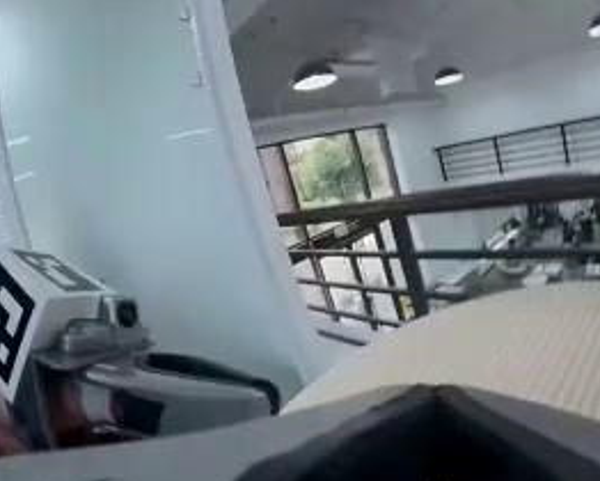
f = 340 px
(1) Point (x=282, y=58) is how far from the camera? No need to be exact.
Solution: I'd say 5.0 m.
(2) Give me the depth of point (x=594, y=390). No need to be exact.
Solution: Its depth is about 0.4 m.
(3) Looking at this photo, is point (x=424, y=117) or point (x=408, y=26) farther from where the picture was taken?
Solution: That's point (x=424, y=117).
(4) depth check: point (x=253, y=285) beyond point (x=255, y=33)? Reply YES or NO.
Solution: NO
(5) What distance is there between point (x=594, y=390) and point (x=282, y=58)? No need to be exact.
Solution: 5.5 m or so.
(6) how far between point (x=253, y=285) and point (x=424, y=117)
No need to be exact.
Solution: It comes to 7.4 m.
